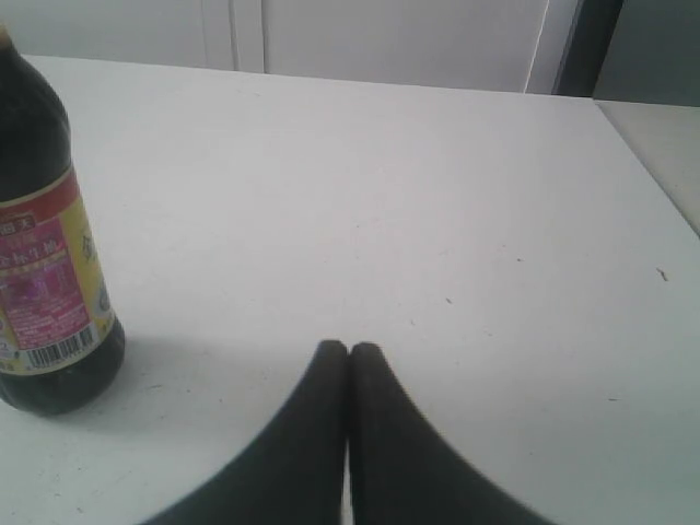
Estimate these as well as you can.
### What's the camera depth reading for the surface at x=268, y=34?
~1020 millimetres

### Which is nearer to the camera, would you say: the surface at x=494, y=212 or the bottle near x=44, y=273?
the bottle near x=44, y=273

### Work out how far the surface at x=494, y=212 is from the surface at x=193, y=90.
~388 millimetres

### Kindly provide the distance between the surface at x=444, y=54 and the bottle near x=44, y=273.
~928 millimetres

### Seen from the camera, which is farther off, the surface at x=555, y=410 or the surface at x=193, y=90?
the surface at x=193, y=90

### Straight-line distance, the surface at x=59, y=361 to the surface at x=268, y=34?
~882 millimetres

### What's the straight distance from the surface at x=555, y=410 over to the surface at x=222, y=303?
~210 millimetres

